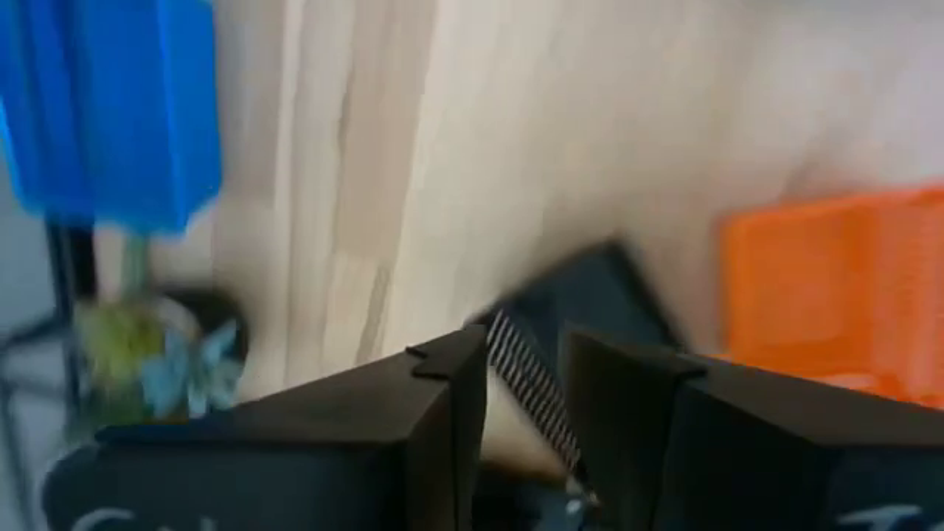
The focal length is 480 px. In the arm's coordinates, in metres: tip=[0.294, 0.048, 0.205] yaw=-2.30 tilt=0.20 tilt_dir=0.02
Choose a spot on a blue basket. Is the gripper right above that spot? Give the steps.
Blue basket: pixel (109, 132)
Spot straight below the gripper: (538, 233)
Offset right in the picture ≈ -0.294 m
Offset up in the picture ≈ 0.070 m
Picture right, in the arm's axes = (cos(yaw), sin(yaw)) = (cos(-2.30), sin(-2.30)) = (-0.666, -0.746)
Picture up, in the arm's axes = (-sin(yaw), cos(yaw)) = (0.746, -0.666)
Move = offset right · picture right + offset up · picture up = -0.294 · (-0.666, -0.746) + 0.070 · (0.746, -0.666) = (0.248, 0.173) m
Goal = tip + move = (0.294, 0.048) + (0.248, 0.173) = (0.542, 0.221) m
Length of the move = √(0.248² + 0.173²) = 0.302 m
Lined up (within 0.02 m)? 0.302 ≥ 0.02, so no
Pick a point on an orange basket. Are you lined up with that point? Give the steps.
Orange basket: pixel (834, 260)
Spot straight below the gripper: (538, 233)
Offset right in the picture ≈ 0.188 m
Offset up in the picture ≈ -0.015 m
Picture right, in the arm's axes = (cos(yaw), sin(yaw)) = (cos(-2.30), sin(-2.30)) = (-0.666, -0.746)
Picture up, in the arm's axes = (-sin(yaw), cos(yaw)) = (0.746, -0.666)
Move = offset right · picture right + offset up · picture up = 0.188 · (-0.666, -0.746) + (-0.015) · (0.746, -0.666) = (-0.136, -0.130) m
Goal = tip + move = (0.294, 0.048) + (-0.136, -0.130) = (0.158, -0.082) m
Length of the move = √((-0.136)² + (-0.130)²) = 0.188 m
Lined up (within 0.02 m)? 0.188 ≥ 0.02, so no
